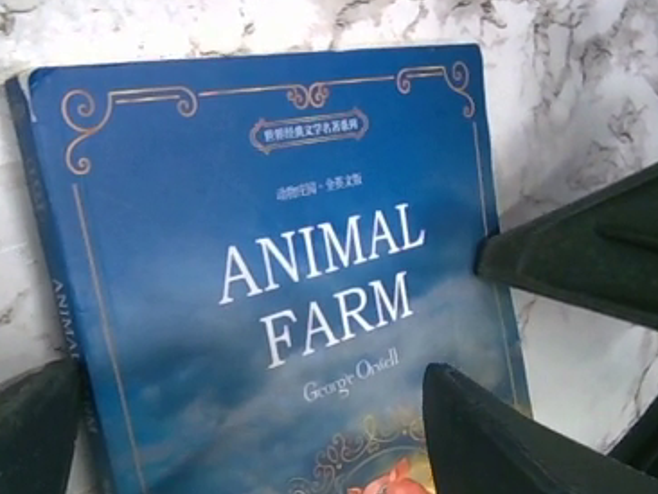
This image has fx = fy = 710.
How far is it, along the gripper's heading, from the fingertips to the book at [265, 223], in centimetres? Roughly is fine. Number only.
4
